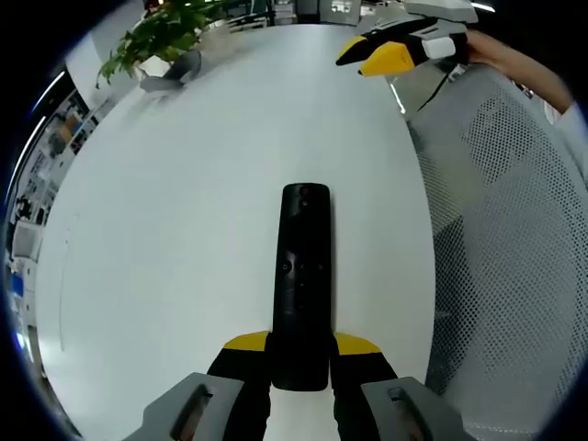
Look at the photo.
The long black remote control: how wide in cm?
3.4cm
